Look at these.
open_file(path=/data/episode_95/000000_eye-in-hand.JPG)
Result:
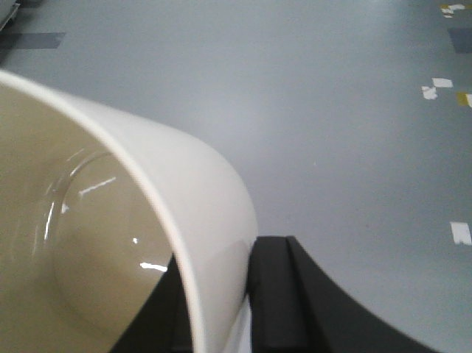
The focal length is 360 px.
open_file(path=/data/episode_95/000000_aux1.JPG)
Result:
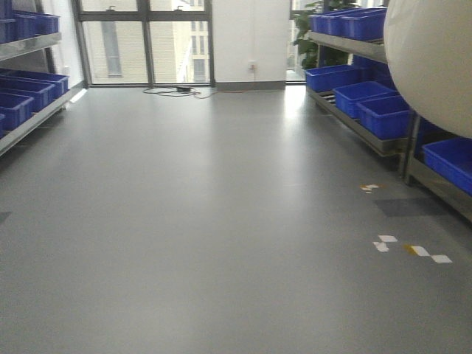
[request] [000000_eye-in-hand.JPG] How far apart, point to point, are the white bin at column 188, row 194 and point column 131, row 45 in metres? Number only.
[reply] 1.35
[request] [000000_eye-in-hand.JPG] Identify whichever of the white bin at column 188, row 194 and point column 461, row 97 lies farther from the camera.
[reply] point column 461, row 97
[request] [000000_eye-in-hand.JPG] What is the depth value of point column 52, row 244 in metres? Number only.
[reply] 0.17
